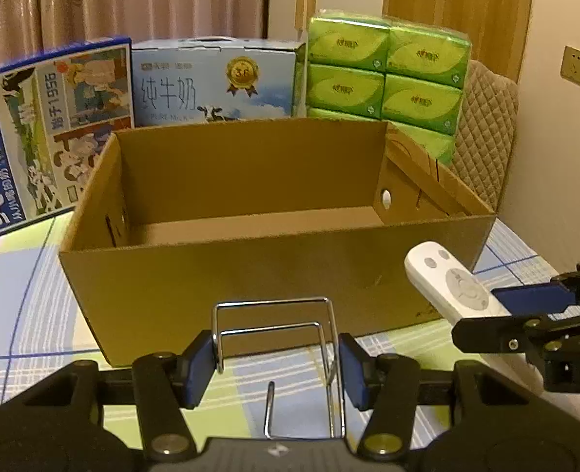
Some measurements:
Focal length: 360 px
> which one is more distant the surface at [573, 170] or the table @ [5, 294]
the surface at [573, 170]
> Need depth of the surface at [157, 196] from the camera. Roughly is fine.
roughly 42 centimeters
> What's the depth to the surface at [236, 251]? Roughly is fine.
roughly 22 centimeters
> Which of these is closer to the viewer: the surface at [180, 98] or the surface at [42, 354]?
the surface at [42, 354]
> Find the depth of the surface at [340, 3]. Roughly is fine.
roughly 76 centimeters
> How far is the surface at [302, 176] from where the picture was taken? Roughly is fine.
roughly 45 centimeters
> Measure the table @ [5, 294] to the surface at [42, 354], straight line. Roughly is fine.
roughly 11 centimeters
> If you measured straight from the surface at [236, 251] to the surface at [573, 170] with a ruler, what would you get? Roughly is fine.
roughly 95 centimeters
